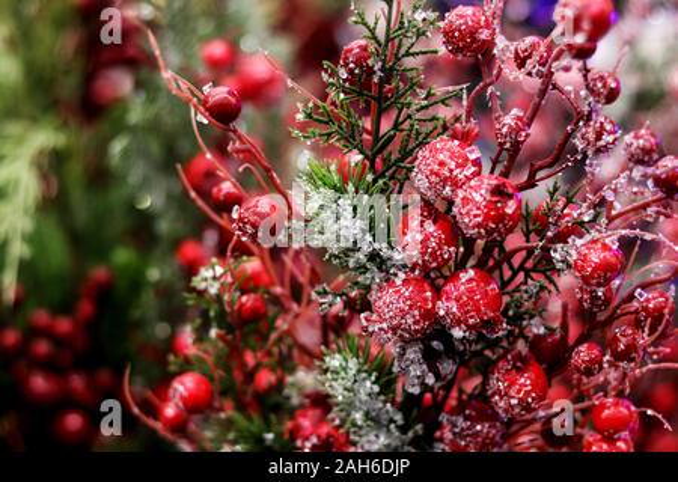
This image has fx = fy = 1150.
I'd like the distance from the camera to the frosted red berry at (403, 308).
Estimated at 24.2 centimeters.
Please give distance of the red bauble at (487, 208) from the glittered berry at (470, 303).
I'd say 2.0 centimeters.
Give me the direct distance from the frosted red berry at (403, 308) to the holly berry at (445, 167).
Somewhere around 3.1 centimeters.
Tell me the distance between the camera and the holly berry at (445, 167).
The camera is 24.1 centimeters from the holly berry at (445, 167).
